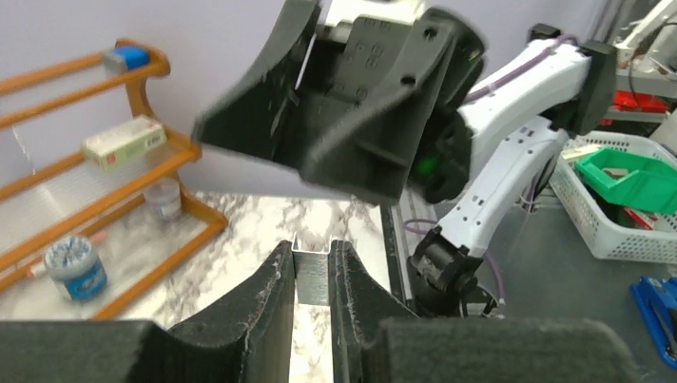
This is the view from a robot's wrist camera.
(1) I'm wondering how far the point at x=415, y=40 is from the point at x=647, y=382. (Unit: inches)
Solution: It comes to 25 inches.
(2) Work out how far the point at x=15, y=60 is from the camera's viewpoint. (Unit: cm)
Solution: About 71 centimeters.
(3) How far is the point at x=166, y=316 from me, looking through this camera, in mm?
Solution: The camera is 601 millimeters from the point at x=166, y=316.
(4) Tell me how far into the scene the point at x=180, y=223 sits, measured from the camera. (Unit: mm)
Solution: Looks like 752 millimeters.
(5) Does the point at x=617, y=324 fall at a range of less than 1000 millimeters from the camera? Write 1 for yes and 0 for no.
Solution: 1
